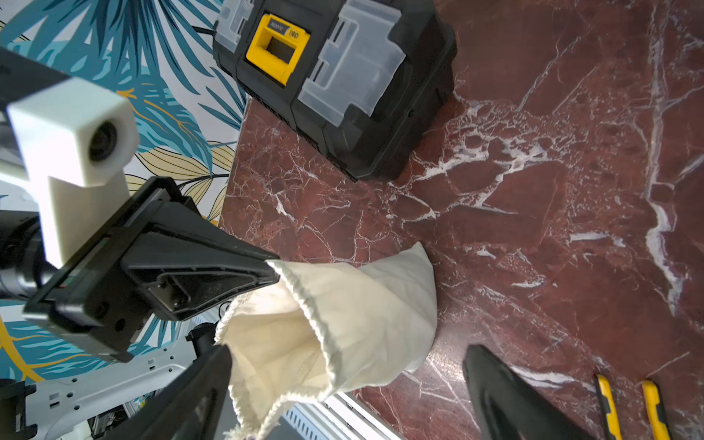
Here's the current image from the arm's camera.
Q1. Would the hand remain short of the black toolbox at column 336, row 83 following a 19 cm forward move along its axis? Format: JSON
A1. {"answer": true}

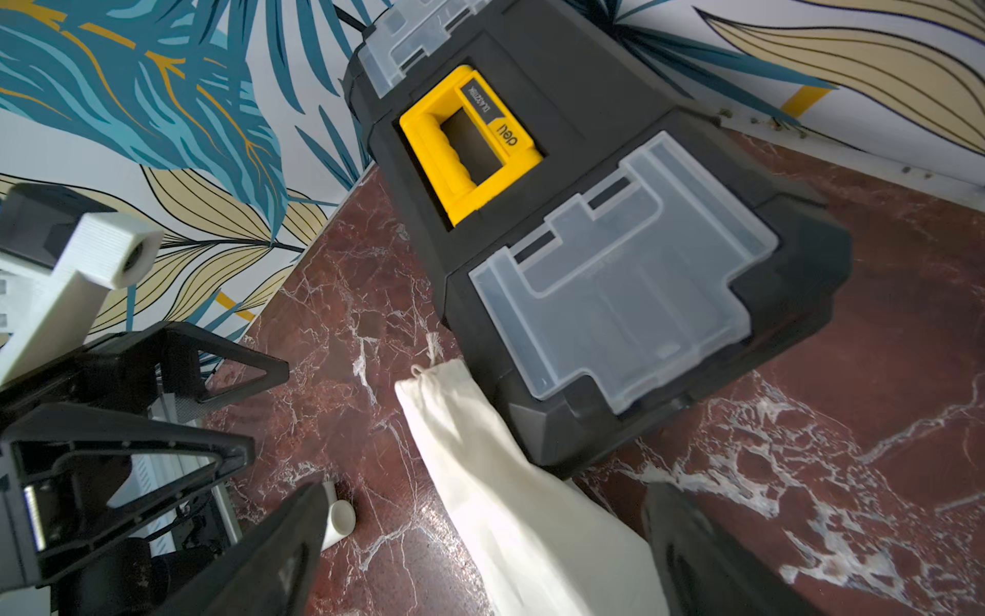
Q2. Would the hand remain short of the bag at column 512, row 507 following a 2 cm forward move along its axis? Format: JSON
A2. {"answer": true}

